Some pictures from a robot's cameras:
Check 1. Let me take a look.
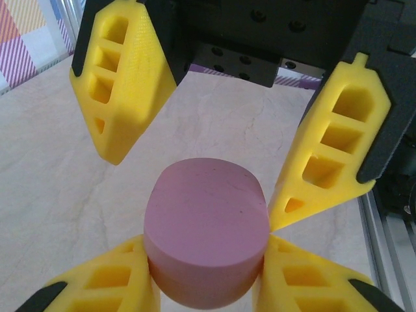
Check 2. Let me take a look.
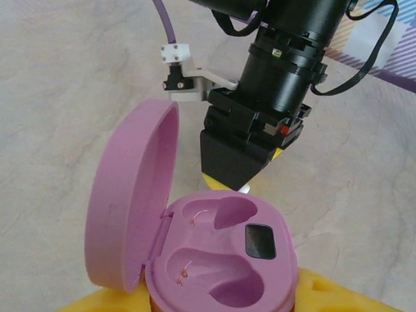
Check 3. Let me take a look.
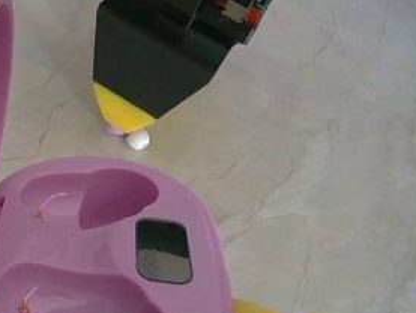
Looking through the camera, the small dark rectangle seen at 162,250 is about 9 centimeters away.
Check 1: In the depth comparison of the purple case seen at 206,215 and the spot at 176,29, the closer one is the purple case seen at 206,215.
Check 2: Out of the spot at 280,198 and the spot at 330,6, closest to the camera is the spot at 330,6.
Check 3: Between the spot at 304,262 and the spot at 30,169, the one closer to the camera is the spot at 30,169.
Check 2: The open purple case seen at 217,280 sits 8 centimeters from the camera.
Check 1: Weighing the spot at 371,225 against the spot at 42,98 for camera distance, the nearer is the spot at 371,225.
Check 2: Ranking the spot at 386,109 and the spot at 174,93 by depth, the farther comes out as the spot at 386,109.
